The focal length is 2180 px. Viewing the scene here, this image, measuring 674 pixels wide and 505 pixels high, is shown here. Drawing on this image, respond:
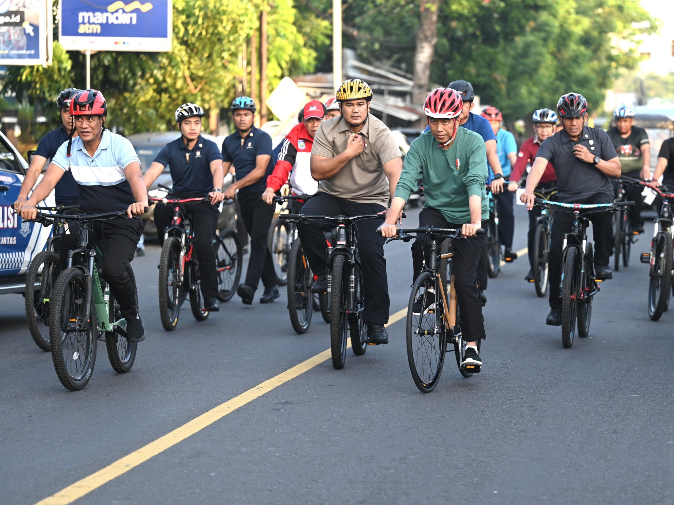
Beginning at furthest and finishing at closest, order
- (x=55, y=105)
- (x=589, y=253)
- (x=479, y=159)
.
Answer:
(x=55, y=105)
(x=589, y=253)
(x=479, y=159)

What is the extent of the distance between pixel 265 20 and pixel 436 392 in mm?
40871

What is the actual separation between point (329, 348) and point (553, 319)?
6.94 ft

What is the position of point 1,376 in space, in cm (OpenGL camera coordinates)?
(-230, -85, -1493)

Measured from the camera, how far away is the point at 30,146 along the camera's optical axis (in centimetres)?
4791

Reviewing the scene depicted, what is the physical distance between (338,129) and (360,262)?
38.0 inches

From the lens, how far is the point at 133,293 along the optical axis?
14812 millimetres

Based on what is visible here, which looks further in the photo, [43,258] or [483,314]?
[483,314]

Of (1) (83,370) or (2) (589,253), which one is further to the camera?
(2) (589,253)

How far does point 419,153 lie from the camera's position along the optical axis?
46.9 feet

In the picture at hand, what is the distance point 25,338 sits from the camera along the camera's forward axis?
18.1m

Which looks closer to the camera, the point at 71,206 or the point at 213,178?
the point at 71,206

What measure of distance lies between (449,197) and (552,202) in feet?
9.65

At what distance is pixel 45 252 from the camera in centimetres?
1555

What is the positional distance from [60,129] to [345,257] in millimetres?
3691

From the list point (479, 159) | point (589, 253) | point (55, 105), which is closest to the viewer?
point (479, 159)

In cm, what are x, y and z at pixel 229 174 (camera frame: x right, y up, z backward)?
(-169, 123, -3416)

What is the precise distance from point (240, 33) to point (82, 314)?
1398 inches

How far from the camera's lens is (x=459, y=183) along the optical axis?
14281 mm

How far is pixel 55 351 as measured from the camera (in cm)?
1312

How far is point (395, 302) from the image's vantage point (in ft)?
72.2

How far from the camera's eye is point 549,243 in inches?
887

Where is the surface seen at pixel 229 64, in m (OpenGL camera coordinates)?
(-2.62, 4.58, -53.06)
